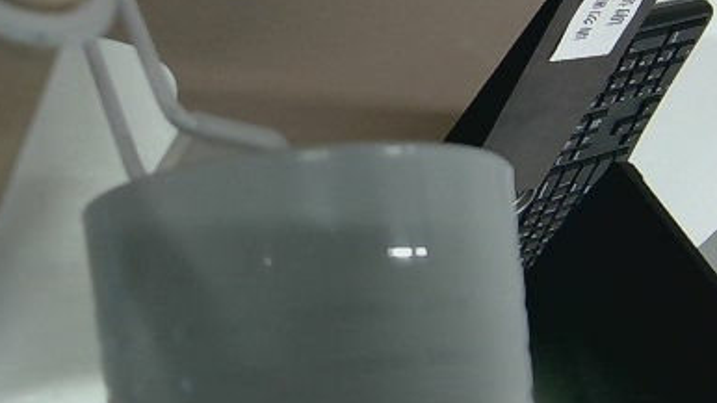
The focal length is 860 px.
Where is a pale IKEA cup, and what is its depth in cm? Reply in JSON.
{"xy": [312, 309], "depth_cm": 11.3}
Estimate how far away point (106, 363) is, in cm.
13.2
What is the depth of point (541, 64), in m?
0.521
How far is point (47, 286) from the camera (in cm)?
18.3
